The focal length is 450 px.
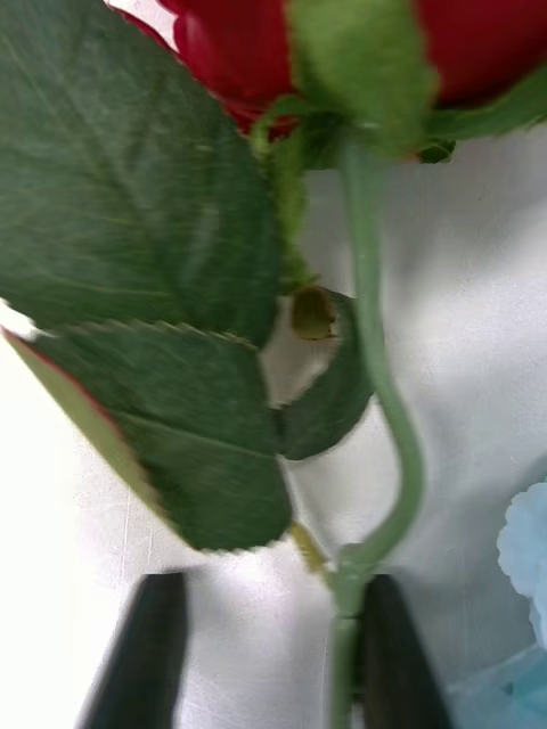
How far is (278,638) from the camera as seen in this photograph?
0.105m

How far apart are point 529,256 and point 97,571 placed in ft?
0.403

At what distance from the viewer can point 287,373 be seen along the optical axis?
10.1cm

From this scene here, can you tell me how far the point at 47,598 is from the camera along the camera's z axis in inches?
4.10

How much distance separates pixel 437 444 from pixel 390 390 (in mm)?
18

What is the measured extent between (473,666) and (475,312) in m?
0.084

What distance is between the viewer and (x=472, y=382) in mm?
102

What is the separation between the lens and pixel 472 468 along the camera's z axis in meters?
0.103

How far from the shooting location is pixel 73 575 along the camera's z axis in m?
0.104

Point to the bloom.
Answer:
(343, 46)

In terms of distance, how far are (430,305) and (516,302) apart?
2.0 centimetres

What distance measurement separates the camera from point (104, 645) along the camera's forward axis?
0.105 metres

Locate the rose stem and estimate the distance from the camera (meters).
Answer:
[382,376], 0.097 meters

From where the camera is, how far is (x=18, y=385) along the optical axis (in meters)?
0.100

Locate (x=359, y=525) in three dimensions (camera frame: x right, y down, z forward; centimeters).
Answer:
(2.0, 3.7, 10.3)

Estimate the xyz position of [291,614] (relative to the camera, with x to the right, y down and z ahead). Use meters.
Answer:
(0.005, 0.059, 0.105)
